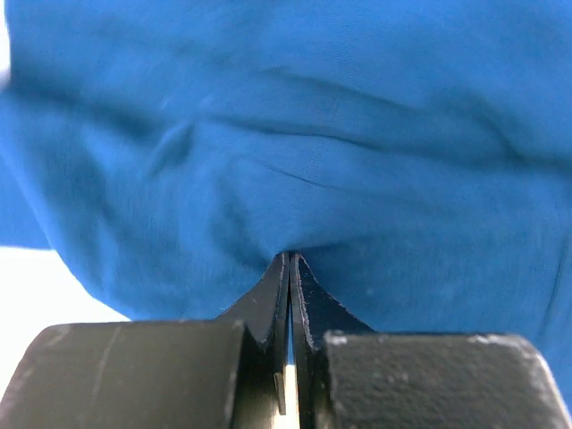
Prompt: i need the depth for the spot at pixel (310, 45)
Answer in mm.
Response: 115 millimetres

Prompt: Say which is nearer to the lens: the spot at pixel (66, 190) or the spot at pixel (264, 63).
Response: the spot at pixel (264, 63)

Prompt: am i right that the spot at pixel (42, 314) is further from camera than the spot at pixel (355, 16)
Response: yes

